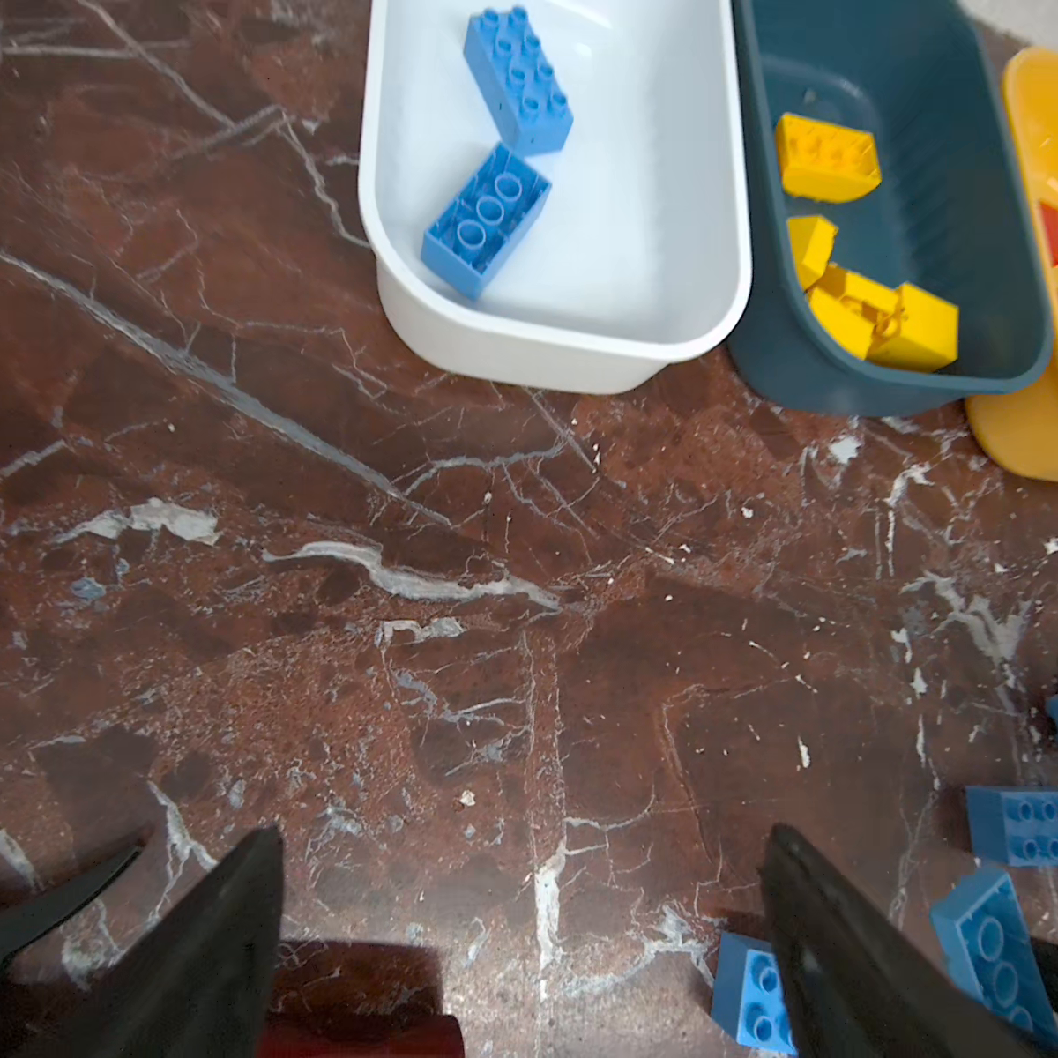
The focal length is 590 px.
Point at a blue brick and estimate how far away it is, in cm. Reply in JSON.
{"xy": [509, 63], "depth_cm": 29.5}
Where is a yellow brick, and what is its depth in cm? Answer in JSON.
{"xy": [826, 156], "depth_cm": 34.9}
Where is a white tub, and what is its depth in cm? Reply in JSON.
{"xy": [614, 295], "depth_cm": 30.9}
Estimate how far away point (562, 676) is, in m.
0.26
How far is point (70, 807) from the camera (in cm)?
20.6
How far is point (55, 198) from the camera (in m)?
0.25
